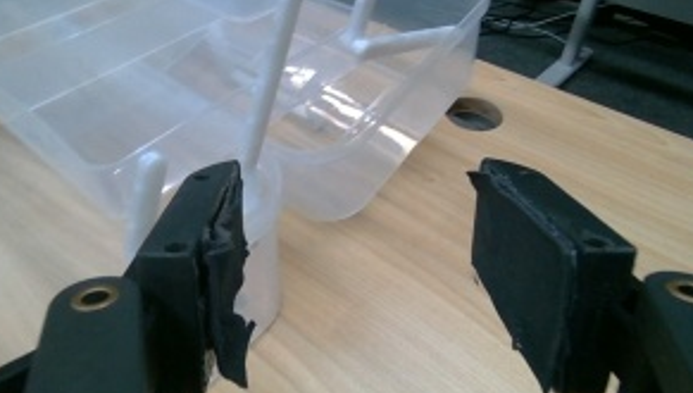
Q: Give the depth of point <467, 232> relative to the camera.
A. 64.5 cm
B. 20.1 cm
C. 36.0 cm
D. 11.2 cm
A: C
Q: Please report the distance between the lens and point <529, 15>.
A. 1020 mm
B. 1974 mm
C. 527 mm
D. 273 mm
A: B
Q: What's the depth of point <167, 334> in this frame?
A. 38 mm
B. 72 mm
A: B
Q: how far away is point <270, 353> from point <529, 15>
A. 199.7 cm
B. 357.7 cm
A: A
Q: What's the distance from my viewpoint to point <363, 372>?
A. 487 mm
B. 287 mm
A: B
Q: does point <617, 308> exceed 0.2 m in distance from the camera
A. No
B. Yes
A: A
